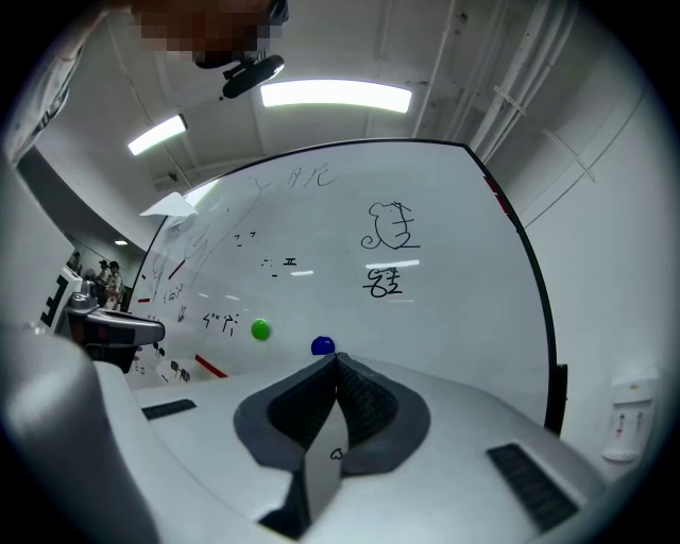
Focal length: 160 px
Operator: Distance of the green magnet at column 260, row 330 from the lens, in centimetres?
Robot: 20.6 cm
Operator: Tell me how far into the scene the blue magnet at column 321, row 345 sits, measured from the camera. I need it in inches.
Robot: 7.5 in
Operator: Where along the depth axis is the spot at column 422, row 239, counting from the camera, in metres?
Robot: 0.229 m
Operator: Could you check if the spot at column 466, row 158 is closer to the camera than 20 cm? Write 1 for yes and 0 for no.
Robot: 0
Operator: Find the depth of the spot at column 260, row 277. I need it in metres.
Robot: 0.252 m
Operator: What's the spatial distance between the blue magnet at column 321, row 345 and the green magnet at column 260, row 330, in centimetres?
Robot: 9.1 cm
